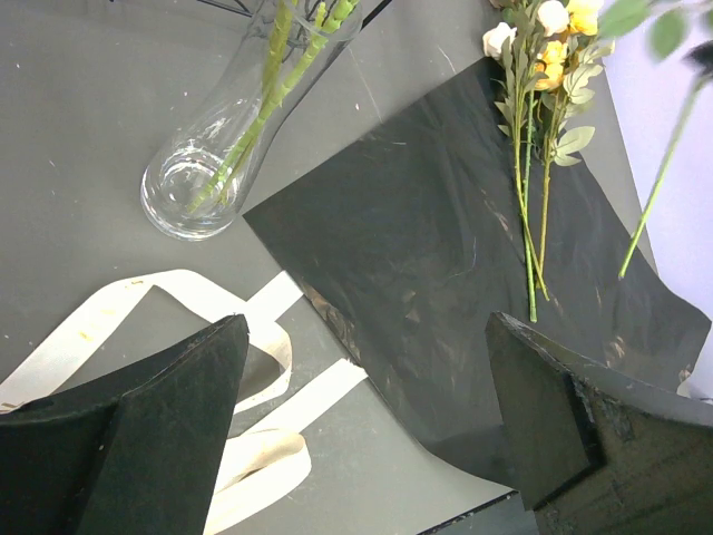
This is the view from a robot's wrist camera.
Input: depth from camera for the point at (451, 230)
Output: Maybe 472 mm.
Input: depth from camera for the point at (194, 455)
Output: Maybe 104 mm.
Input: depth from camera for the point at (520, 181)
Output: Maybe 558 mm.
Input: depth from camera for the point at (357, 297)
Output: Maybe 387 mm.
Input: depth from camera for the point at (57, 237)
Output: Maybe 274 mm.
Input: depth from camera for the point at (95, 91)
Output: Maybe 306 mm.
